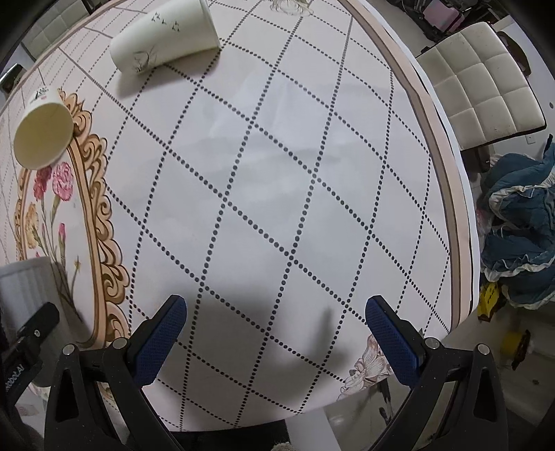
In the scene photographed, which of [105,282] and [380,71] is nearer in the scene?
[105,282]

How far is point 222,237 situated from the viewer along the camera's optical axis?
14.5cm

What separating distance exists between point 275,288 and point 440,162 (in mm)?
207

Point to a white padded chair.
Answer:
(482, 83)

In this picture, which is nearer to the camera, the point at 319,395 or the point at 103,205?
the point at 103,205

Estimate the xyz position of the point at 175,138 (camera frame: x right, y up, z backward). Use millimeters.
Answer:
(-76, 74, -137)

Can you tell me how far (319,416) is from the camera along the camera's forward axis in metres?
0.161

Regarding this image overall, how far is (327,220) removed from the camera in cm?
15.3

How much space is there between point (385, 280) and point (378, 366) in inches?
3.64

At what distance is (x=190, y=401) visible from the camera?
0.478 feet

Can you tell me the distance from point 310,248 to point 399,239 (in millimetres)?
82

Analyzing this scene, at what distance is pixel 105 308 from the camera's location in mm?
135

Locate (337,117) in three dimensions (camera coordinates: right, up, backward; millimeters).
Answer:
(50, 96, -151)

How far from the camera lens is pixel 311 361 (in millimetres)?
156

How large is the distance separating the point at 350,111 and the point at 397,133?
2.01 inches

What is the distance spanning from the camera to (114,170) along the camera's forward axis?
5.19 inches

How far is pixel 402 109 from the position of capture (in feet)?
0.519
